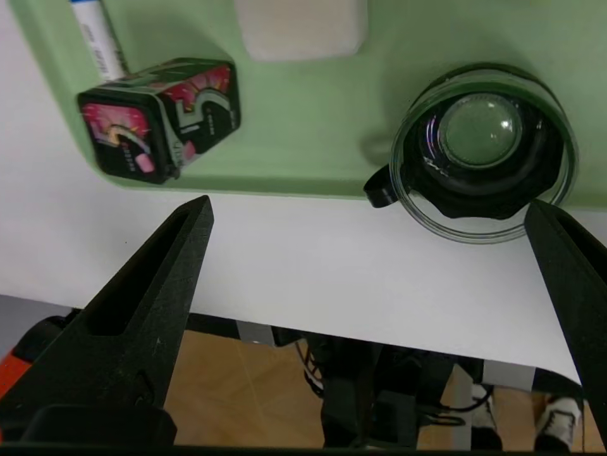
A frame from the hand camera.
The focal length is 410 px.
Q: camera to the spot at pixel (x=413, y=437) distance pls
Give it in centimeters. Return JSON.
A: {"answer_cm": 52.9}
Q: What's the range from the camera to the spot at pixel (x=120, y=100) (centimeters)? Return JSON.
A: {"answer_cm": 18.3}
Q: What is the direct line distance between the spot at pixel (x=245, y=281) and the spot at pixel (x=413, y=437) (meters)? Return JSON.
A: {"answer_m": 0.353}
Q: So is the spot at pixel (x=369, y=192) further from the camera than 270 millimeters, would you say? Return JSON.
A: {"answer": false}
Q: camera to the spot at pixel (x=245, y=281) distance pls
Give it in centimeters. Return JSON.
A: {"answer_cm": 34.8}
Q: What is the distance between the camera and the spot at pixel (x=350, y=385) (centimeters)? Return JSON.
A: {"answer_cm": 39.5}
